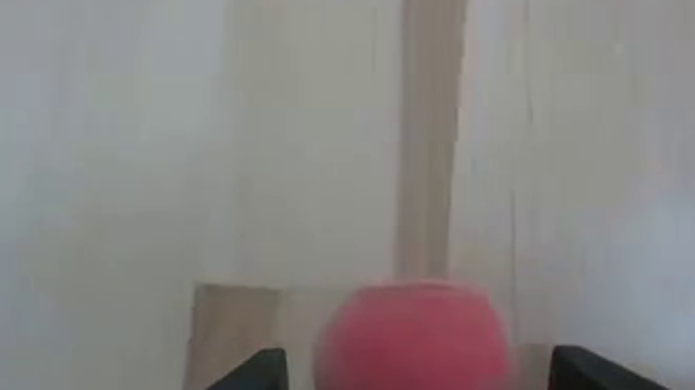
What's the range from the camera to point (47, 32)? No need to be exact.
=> 13 centimeters.
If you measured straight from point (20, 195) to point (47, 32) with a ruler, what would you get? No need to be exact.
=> 3 centimeters.
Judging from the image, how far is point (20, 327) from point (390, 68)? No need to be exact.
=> 8 centimeters.
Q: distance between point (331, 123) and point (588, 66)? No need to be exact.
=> 5 centimeters.
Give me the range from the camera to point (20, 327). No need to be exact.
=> 12 centimeters.
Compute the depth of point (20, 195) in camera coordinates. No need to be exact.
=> 13 centimeters.
